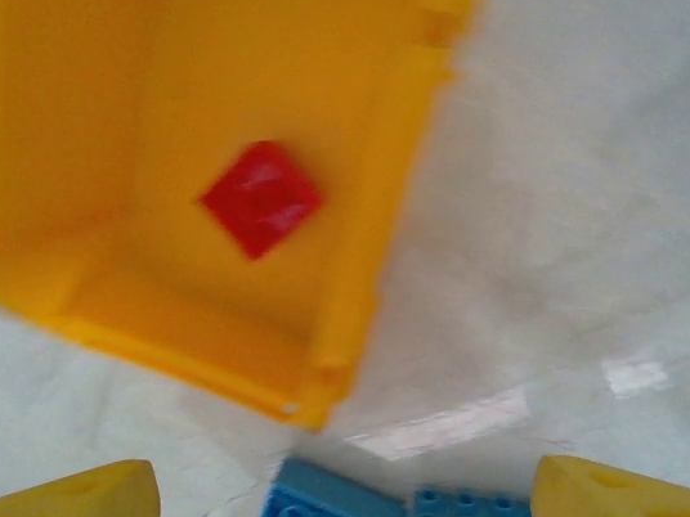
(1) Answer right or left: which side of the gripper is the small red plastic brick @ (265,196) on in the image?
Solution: left
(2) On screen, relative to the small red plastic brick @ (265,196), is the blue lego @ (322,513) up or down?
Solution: down
